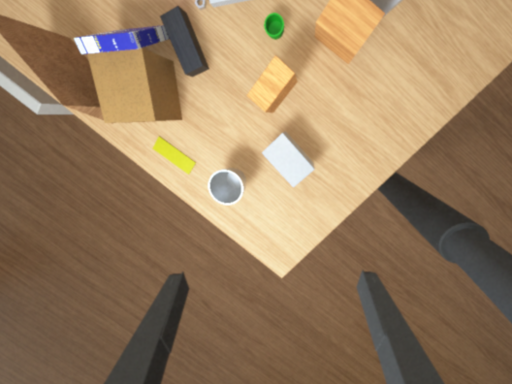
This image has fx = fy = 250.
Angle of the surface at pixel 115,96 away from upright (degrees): 90
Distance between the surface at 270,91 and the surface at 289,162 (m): 0.119
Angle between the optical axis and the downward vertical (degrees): 20
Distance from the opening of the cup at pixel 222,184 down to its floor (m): 0.069
